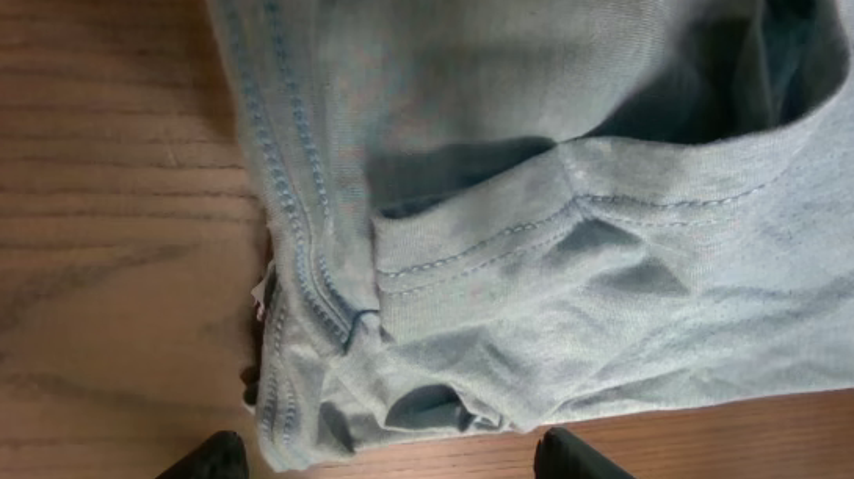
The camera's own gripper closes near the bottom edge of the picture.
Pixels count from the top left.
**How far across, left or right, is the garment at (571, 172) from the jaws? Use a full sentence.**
The side-to-side move that centers the gripper on the garment at (571, 172) is 4.8 cm to the right.

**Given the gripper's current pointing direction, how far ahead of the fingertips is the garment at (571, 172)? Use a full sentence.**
The garment at (571, 172) lies ahead of the gripper tips, along the gripper axis, by 6.3 cm.

